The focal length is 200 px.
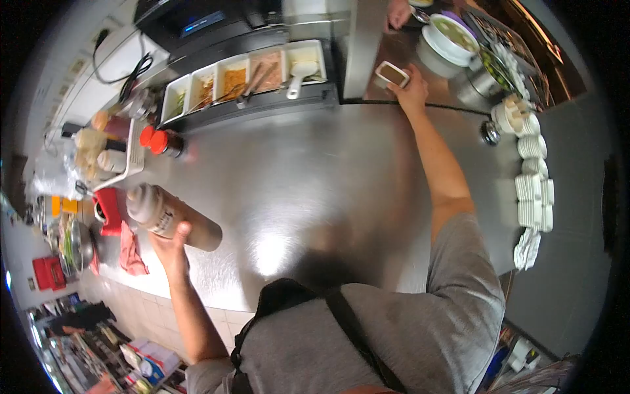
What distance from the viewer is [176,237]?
255 mm

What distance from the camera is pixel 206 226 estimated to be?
1.139 ft

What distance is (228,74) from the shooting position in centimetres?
42.8

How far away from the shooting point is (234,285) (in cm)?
47.2

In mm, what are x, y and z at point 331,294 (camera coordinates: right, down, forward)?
(37, 144, 300)

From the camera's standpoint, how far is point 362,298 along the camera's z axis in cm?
26.3

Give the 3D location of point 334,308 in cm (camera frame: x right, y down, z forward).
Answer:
(3.7, 14.8, 26.2)

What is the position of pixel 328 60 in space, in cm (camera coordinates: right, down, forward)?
(4.5, -33.3, 37.6)

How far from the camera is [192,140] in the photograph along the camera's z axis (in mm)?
475

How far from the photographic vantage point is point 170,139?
18.66 inches

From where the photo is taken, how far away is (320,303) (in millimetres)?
285

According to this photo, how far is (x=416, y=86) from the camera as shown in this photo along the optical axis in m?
0.350
